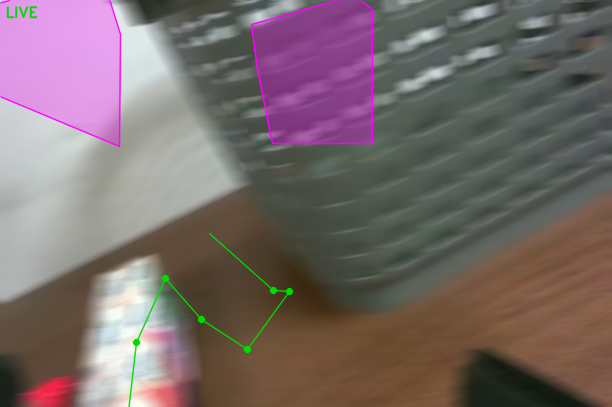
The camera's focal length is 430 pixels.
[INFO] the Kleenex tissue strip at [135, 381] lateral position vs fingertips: 2.9 in to the left.
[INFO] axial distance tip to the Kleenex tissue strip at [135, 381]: 5.0 in.
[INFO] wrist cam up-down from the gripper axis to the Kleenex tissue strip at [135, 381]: 5.3 in down.
